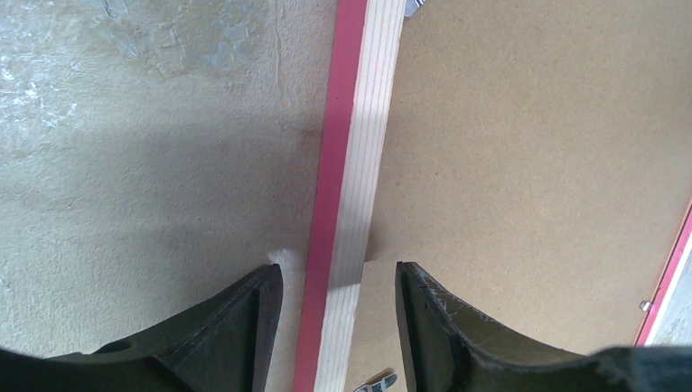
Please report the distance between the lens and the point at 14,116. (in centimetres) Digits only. 10.3
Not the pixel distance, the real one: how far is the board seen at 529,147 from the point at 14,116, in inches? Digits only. 7.9
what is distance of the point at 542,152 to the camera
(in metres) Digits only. 0.198
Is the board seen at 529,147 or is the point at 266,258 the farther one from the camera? board seen at 529,147
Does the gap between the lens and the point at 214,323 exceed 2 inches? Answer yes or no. yes
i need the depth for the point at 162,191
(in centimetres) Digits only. 12.5
